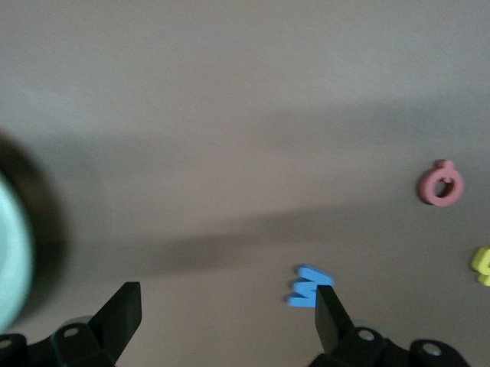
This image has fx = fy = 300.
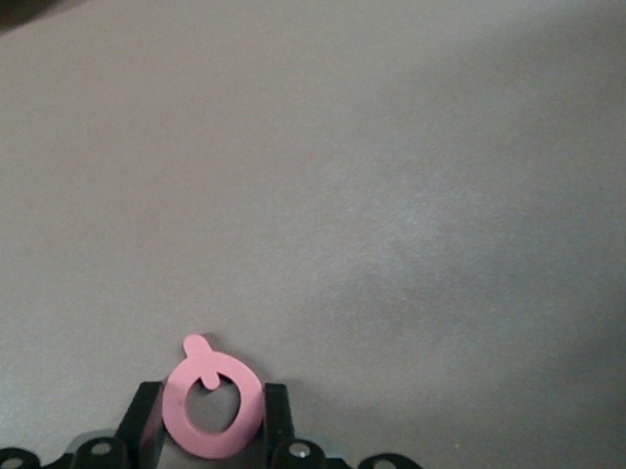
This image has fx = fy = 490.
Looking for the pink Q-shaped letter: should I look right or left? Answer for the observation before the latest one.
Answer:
Right.
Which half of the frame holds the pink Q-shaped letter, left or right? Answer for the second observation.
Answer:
Left.
